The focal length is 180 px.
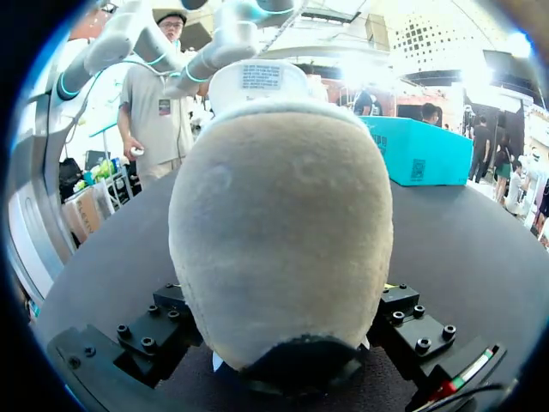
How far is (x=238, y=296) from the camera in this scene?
0.044 meters

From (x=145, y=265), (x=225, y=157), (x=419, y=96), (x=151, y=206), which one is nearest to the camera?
(x=225, y=157)

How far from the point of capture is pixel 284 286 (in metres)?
0.043

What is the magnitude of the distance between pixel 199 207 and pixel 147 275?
16.5cm

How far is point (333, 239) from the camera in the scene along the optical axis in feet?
0.148

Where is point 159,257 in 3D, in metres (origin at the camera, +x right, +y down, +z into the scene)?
(-0.143, 0.053, 0.162)

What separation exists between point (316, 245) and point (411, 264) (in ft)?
0.508

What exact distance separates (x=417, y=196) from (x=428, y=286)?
218 millimetres

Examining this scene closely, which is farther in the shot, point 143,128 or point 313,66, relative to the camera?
point 313,66

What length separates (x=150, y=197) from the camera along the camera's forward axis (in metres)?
0.334

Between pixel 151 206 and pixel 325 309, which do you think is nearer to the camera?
pixel 325 309

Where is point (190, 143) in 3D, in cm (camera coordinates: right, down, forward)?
(-56.9, -39.9, 90.7)

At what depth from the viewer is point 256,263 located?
1.70 inches

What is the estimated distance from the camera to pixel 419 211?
227 mm

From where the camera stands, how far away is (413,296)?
2.40 inches

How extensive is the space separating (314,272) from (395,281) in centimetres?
12.9

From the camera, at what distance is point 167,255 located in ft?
0.549

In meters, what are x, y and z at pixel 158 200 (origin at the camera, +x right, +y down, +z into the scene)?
(-0.275, -0.023, 0.314)

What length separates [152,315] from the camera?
0.052 metres

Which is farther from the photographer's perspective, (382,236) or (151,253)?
(151,253)

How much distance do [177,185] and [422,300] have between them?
0.175 meters

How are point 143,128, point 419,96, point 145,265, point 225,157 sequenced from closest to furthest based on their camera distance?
point 225,157, point 145,265, point 143,128, point 419,96

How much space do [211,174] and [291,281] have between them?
0.114ft
